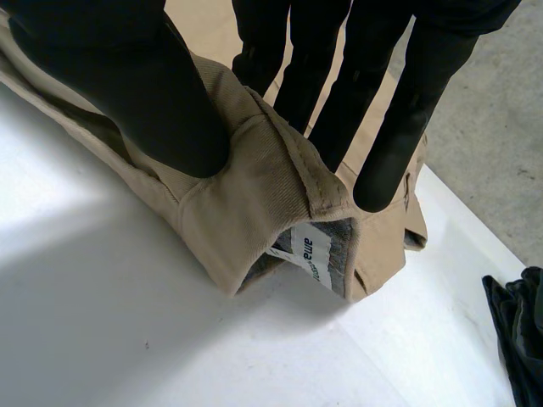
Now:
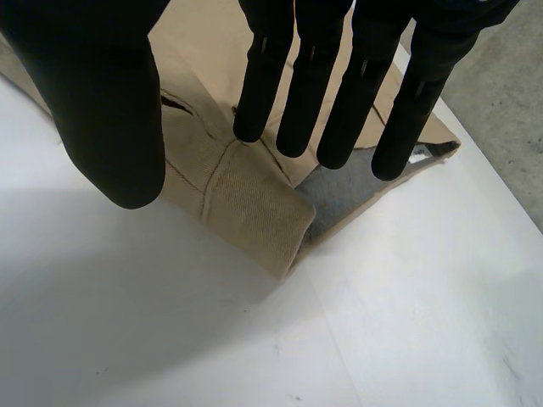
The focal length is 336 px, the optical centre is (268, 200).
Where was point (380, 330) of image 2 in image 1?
[405, 349]
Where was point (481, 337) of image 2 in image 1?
[450, 307]
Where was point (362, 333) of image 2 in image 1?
[398, 361]
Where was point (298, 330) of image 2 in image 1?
[369, 390]
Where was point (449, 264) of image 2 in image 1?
[412, 256]
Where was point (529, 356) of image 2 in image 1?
[474, 300]
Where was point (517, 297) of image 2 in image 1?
[452, 253]
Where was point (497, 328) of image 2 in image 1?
[453, 291]
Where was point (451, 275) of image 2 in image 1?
[417, 265]
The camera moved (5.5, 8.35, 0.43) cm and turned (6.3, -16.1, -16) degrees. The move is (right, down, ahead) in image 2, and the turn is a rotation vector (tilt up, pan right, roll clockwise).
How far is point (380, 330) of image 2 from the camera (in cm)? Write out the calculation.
Same point in image 1: (405, 349)
Lens distortion: small
Without the rotation = (405, 349) rotated by (-6.3, 16.1, 16) degrees = (479, 480)
Shift in y = 480 - 330 = 150 px
Pixels from centre = 480 - 200 = 280 px
Depth = (focal length · move down - pixels from centre · move ahead) / shift = (336 · 8.35 - 280 · 0.43) / 150 = (2805.6 - 120.4) / 150 = 2685.2 / 150 = 17.9 cm
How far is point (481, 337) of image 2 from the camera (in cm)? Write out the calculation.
Same point in image 1: (450, 307)
Lens distortion: small
Without the rotation = (450, 307) rotated by (-6.3, 16.1, 16) degrees = (556, 454)
Shift in y = 454 - 337 = 117 px
Pixels from centre = 454 - 200 = 254 px
Depth = (focal length · move down - pixels from centre · move ahead) / shift = (336 · 8.35 - 254 · 0.43) / 117 = (2805.6 - 109.22) / 117 = 2696.38 / 117 = 23.0 cm
